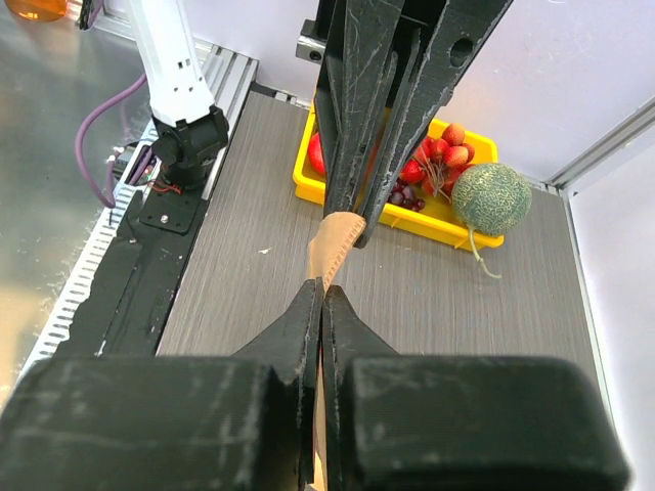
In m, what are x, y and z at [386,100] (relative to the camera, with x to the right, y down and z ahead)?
(0.022, -0.055, 0.153)

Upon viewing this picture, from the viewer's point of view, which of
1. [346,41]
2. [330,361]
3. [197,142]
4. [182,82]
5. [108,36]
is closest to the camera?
[330,361]

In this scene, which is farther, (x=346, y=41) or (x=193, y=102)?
(x=193, y=102)

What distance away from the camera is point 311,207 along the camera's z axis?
666 millimetres

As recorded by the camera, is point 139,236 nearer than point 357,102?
No

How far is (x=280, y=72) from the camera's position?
80.0 cm

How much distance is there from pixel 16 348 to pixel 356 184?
49.4 cm

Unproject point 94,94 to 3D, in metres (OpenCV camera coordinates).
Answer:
(-0.378, -0.243, 0.640)

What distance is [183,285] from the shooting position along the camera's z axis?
0.544 metres

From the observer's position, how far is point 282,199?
65.6 centimetres

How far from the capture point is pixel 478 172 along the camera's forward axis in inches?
24.24

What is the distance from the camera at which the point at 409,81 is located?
0.483ft

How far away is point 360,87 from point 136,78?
2.218 feet

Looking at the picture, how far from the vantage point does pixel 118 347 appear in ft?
1.591

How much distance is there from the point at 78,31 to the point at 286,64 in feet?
1.195

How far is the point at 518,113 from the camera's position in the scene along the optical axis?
31.38 inches

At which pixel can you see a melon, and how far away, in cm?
[491, 197], 59.7 cm

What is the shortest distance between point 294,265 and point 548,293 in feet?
1.577

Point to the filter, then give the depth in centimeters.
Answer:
(336, 246), 13.8 centimeters
